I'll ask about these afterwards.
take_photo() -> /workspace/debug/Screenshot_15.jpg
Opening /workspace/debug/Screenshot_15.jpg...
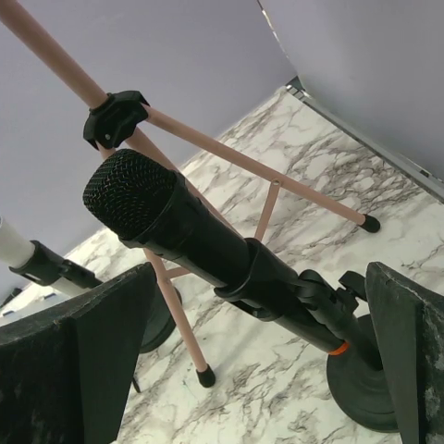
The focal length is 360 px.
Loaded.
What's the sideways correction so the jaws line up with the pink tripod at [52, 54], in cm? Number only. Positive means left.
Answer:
+16.4
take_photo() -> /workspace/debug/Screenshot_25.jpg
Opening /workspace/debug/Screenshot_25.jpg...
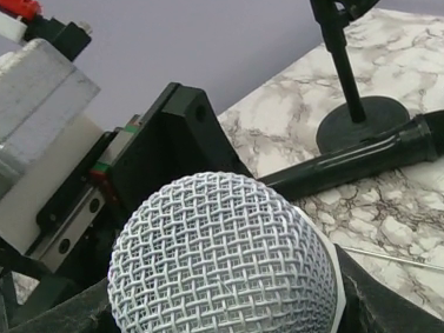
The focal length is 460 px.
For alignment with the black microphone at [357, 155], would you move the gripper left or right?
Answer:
right
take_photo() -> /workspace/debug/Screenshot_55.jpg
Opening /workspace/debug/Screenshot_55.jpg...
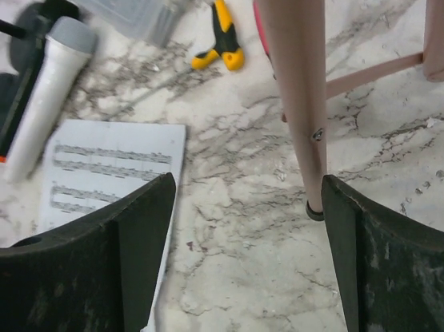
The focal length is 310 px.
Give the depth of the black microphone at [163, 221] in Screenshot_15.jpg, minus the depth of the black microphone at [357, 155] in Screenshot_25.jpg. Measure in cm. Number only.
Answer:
-29.0
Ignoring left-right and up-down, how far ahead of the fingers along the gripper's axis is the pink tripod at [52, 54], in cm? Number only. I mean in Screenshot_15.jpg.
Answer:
20.0
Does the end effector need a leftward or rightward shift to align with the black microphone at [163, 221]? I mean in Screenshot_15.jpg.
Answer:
left
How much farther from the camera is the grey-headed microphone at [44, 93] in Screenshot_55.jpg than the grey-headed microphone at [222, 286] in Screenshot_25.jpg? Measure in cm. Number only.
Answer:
29.5
